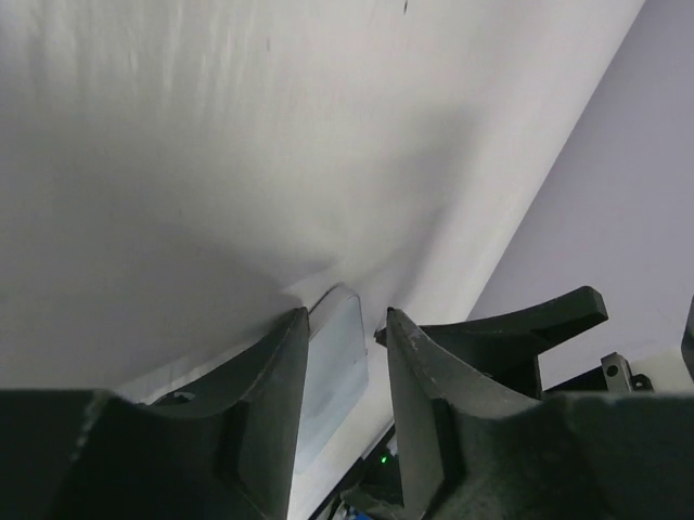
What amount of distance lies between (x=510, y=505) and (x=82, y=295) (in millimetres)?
69

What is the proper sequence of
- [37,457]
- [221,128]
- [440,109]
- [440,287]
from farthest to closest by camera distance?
[440,287] > [440,109] > [221,128] > [37,457]

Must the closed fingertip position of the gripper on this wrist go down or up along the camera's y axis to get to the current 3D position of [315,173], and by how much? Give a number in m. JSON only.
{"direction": "up", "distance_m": 0.040}

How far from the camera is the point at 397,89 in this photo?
0.117 m

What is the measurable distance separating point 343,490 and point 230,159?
545 mm

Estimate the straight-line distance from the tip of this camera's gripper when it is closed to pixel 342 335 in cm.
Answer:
3.8

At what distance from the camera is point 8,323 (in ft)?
0.202

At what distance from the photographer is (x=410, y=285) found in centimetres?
25.9

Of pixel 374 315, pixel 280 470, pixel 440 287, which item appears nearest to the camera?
pixel 280 470

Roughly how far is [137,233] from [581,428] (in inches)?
2.72

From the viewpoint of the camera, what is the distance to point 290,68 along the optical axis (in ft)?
0.264

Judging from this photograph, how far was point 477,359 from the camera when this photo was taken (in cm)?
25.7

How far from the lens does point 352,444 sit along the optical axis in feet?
1.361

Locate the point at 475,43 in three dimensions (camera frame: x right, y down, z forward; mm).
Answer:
(44, -79, 149)

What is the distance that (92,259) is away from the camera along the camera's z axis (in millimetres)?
67

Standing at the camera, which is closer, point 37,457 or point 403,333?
point 37,457

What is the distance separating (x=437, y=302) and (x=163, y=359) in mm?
316

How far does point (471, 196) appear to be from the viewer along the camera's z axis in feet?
0.903

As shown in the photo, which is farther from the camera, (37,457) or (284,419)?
(284,419)

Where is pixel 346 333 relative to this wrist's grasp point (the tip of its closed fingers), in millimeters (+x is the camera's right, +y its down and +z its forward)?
(0, 12, 40)

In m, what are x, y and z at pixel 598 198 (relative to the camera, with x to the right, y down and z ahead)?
(0.370, -0.101, 0.628)

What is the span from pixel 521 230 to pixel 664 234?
0.194 meters

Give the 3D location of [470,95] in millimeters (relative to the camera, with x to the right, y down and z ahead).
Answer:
(49, -69, 172)

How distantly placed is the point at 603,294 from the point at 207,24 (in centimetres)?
74.0

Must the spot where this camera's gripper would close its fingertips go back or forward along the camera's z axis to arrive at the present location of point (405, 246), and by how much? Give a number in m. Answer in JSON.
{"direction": "forward", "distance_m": 0.057}

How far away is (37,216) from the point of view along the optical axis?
57 mm
